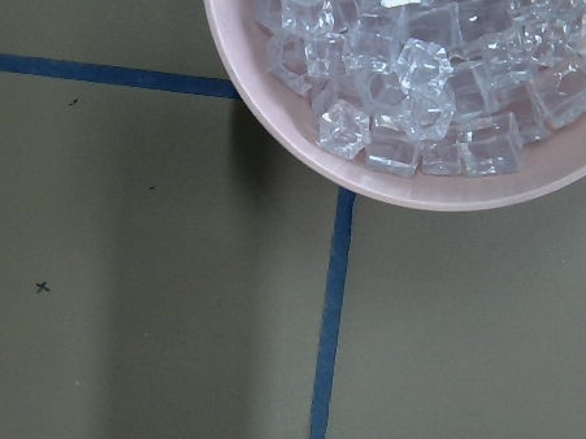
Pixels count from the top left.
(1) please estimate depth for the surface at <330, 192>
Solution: It's 34.3 centimetres away.
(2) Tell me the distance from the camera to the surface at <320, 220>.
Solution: The camera is 34.5 centimetres from the surface at <320, 220>.
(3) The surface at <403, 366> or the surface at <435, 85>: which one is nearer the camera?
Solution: Pretty sure it's the surface at <435, 85>.
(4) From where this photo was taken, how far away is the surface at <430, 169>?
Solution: Roughly 28.3 centimetres from the viewpoint.
